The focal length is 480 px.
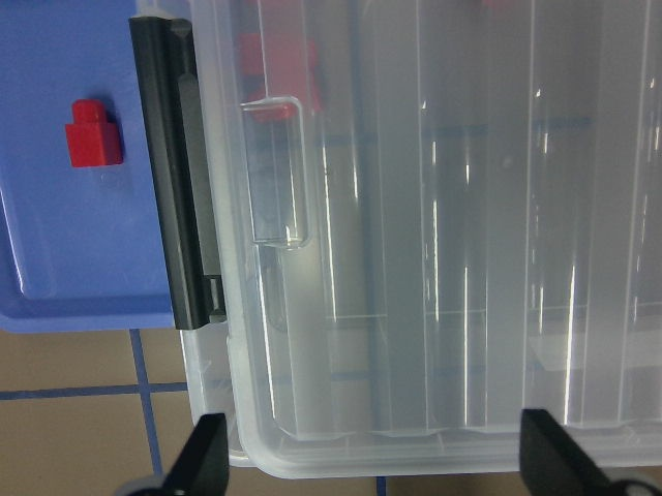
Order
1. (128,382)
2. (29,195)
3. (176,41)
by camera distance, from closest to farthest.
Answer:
1. (176,41)
2. (29,195)
3. (128,382)

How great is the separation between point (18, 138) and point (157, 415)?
302mm

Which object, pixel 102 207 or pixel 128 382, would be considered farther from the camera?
pixel 128 382

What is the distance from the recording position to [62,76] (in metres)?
0.425

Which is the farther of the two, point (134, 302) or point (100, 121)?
point (134, 302)

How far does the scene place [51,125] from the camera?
435mm

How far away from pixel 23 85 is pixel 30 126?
0.036 meters

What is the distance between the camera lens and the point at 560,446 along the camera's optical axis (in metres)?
0.121

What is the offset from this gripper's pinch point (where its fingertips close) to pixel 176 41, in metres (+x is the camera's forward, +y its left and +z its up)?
(0.098, 0.097, 0.170)

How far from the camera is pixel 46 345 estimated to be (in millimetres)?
485

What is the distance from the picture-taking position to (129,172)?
1.452ft

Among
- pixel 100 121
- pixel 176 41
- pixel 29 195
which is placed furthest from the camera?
pixel 29 195

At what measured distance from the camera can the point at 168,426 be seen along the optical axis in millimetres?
504

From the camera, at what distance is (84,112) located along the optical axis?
0.408 metres

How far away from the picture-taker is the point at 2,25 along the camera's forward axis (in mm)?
415

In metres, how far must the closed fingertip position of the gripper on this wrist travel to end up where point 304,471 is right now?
0.168

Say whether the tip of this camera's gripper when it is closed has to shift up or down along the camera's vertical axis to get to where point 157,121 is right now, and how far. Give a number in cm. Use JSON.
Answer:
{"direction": "up", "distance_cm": 12.8}

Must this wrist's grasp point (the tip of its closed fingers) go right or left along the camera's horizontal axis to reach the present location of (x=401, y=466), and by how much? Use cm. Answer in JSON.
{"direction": "right", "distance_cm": 3.2}

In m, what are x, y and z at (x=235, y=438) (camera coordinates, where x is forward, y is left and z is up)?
(0.316, 0.065, -0.124)

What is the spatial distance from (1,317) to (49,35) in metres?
0.261

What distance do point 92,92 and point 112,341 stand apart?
0.240m

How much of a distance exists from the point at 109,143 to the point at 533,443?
16.00 inches

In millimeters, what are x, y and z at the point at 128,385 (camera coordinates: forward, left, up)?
(495, 211, -140)

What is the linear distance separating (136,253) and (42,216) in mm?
93

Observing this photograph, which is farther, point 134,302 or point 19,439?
point 19,439

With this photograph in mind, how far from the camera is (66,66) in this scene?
1.387ft

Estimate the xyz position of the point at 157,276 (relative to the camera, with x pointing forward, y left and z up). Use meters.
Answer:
(0.463, 0.170, -0.026)
